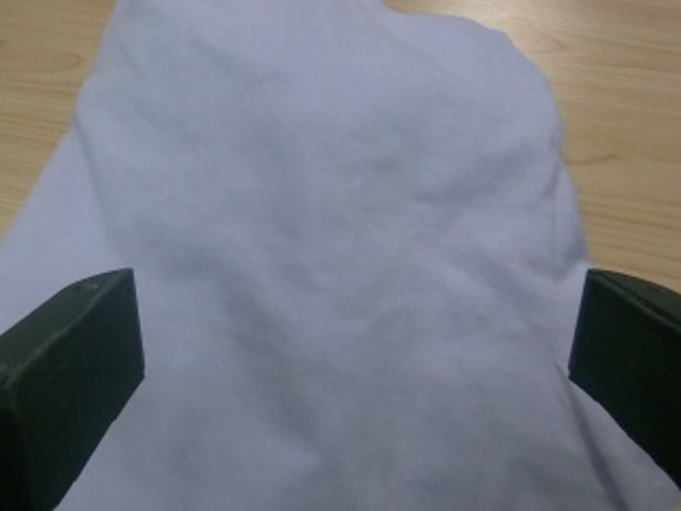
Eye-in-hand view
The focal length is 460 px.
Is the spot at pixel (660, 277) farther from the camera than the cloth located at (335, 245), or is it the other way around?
the spot at pixel (660, 277)
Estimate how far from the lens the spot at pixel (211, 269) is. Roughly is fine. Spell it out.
twelve centimetres
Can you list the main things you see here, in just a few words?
Pale fabric, wooden surface, two dark gripper fingers
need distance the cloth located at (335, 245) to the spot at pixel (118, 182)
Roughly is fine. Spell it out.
eight centimetres
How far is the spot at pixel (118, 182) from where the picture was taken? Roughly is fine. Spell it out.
fifteen centimetres
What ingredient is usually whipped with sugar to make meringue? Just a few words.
Egg whites
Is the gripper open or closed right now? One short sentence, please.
The gripper is open, with its fingers wide apart.
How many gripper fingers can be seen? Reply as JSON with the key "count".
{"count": 2}
